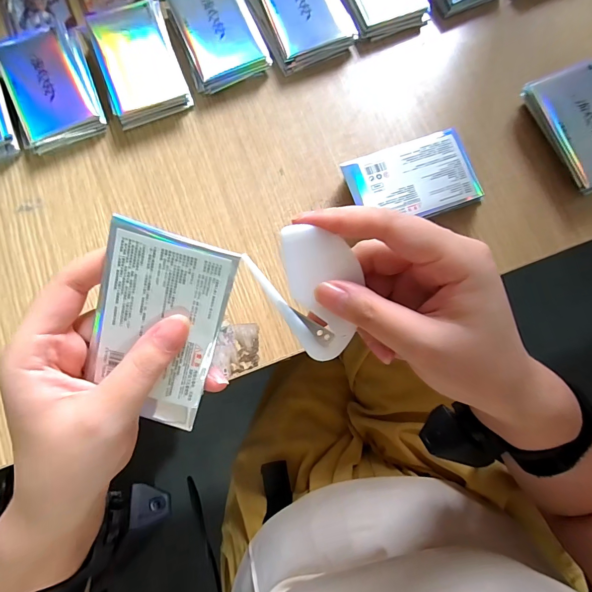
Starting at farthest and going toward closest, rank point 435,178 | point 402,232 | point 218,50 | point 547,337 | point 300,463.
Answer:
point 547,337 → point 300,463 → point 218,50 → point 435,178 → point 402,232

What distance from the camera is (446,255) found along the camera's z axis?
15.5 centimetres

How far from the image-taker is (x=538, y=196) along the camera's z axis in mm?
289

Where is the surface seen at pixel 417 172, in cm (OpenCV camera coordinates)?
(9.4, -9.6, 27.2)

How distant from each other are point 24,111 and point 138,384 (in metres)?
0.285

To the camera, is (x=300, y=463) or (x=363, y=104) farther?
(x=300, y=463)

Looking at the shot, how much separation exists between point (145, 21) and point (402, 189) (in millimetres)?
261

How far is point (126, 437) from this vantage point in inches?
6.35

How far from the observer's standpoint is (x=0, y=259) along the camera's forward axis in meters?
0.284

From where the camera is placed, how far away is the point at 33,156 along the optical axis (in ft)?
0.975

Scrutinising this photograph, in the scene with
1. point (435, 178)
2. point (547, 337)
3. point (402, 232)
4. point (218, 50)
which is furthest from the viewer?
point (547, 337)

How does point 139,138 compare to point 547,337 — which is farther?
point 547,337

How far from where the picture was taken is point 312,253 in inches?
6.58

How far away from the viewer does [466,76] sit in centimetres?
31.6

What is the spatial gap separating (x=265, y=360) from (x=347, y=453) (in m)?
0.194

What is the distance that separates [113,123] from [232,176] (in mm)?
113

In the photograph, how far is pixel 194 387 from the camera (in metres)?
0.176

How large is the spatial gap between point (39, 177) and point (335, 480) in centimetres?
39.0

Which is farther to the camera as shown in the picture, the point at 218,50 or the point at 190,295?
the point at 218,50

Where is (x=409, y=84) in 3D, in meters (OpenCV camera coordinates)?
(0.100, -0.188, 0.312)

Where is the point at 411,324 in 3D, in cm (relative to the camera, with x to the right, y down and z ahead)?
(5.2, 1.3, 15.9)

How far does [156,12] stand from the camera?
30.2cm

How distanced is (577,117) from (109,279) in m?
0.363
